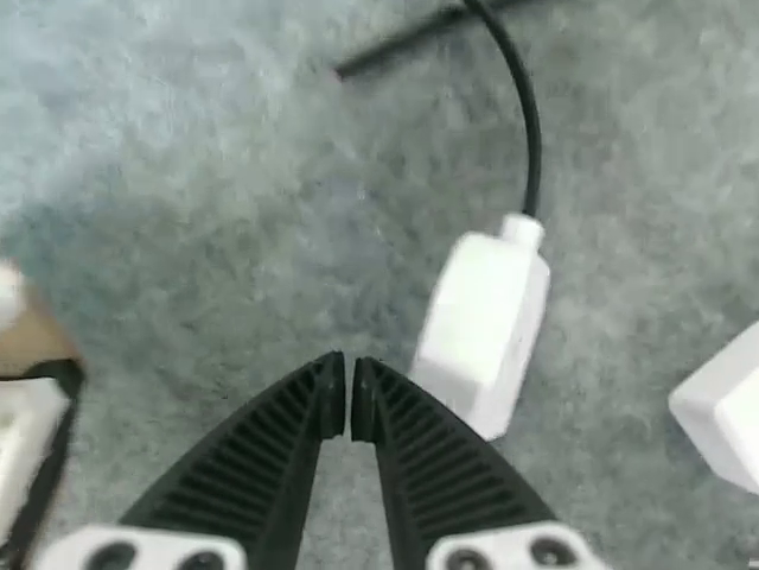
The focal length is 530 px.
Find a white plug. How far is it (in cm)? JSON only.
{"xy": [486, 309], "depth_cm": 13.3}
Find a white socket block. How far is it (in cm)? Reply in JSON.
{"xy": [715, 404], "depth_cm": 13.0}
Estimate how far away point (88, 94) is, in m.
0.15
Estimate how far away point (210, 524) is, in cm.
8.0
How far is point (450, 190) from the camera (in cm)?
15.2
